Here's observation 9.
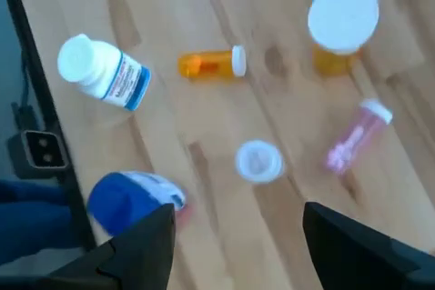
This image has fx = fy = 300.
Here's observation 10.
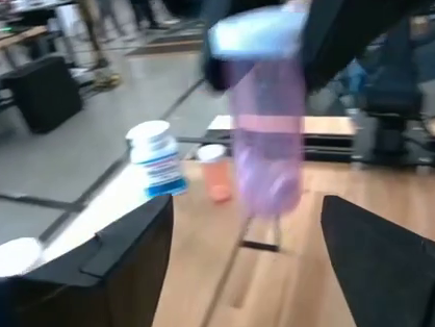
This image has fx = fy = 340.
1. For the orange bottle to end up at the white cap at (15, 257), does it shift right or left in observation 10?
left
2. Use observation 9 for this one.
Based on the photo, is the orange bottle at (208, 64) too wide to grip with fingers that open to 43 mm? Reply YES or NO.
NO
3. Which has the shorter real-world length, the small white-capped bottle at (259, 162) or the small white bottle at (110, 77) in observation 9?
small white-capped bottle
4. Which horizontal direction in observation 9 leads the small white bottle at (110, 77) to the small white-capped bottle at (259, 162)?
right
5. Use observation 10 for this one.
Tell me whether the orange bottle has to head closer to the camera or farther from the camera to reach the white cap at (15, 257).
closer
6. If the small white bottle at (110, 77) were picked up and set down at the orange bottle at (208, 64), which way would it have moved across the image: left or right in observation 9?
right
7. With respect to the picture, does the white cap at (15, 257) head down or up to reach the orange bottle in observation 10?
up
